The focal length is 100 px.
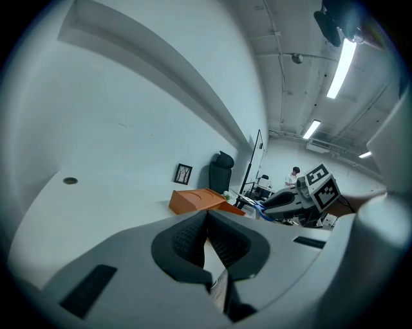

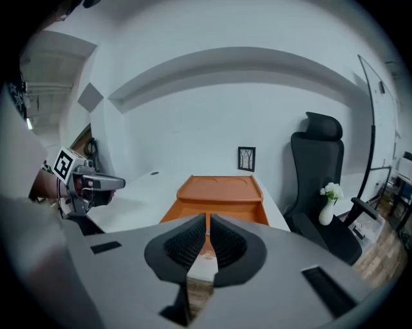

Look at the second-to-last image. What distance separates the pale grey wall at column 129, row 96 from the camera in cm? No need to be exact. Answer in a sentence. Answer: The depth is 36cm.
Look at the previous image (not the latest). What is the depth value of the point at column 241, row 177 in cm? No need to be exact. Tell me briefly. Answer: Looks like 247cm.
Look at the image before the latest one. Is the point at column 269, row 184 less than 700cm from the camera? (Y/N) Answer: Y
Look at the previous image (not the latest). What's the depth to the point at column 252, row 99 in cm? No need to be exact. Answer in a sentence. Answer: It's about 140cm away.
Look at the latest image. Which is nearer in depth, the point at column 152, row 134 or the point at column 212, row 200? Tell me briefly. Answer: The point at column 212, row 200, it seems.
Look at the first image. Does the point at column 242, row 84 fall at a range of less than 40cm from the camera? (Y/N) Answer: N
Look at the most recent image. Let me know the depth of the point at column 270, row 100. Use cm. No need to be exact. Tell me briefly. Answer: Maybe 52cm.
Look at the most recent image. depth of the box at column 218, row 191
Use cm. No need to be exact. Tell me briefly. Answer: Roughly 31cm.
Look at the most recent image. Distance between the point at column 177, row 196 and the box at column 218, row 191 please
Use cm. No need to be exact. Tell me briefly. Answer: roughly 13cm
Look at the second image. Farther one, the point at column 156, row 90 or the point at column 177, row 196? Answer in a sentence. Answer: My answer is the point at column 156, row 90.
